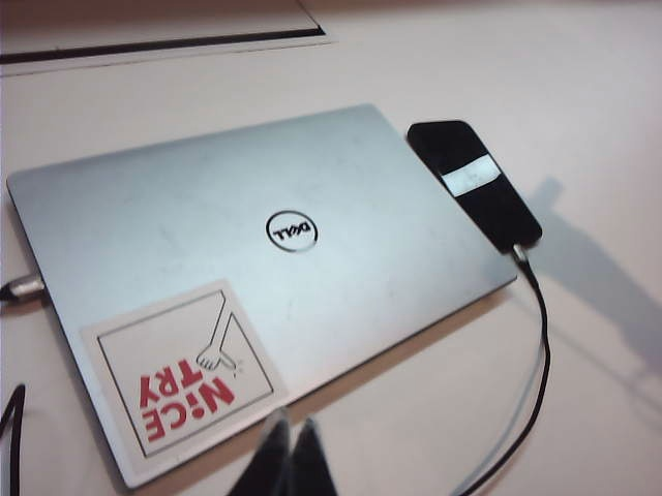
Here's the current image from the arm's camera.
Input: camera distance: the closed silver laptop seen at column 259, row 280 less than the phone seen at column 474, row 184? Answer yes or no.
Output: Yes.
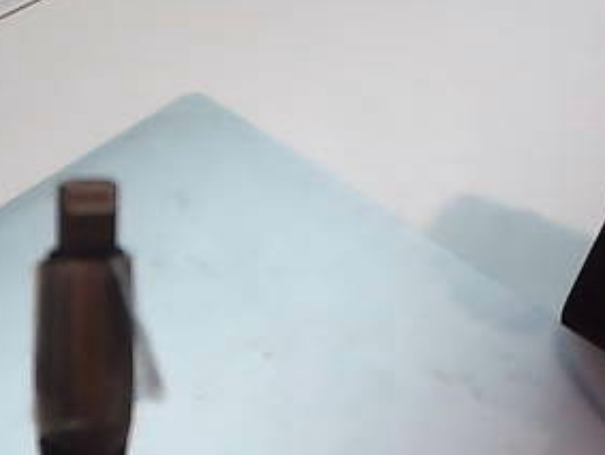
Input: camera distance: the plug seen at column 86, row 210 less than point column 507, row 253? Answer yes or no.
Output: Yes.
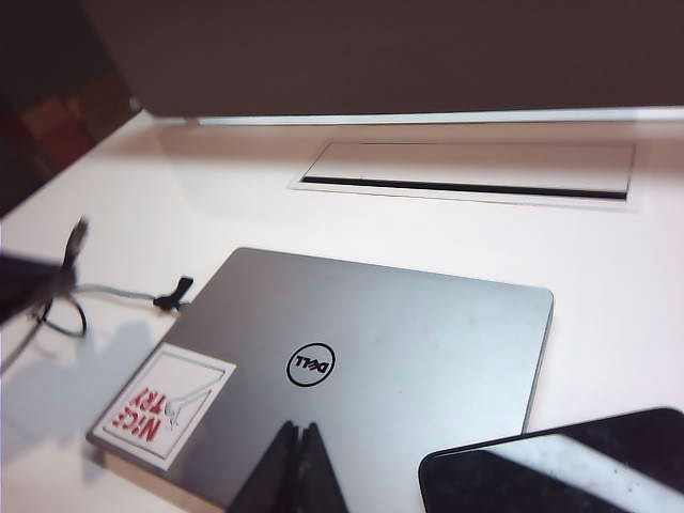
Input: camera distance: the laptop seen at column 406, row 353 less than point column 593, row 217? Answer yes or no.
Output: Yes.
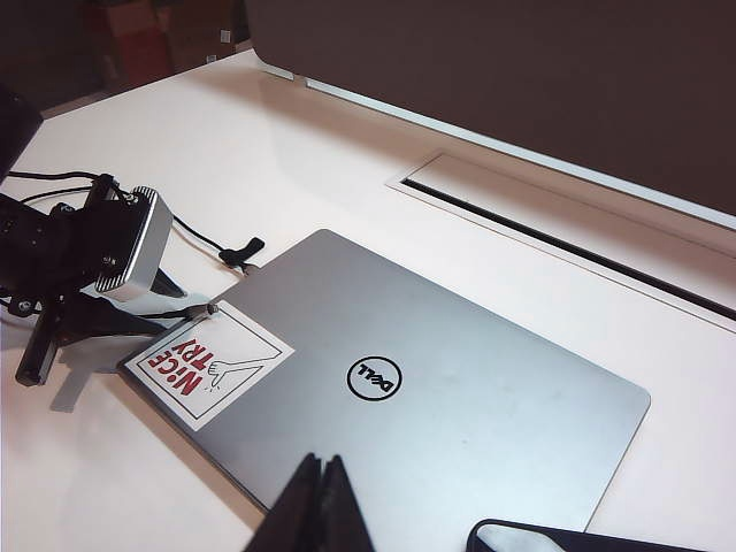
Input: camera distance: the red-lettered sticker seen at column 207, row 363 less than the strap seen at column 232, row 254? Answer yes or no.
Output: Yes.
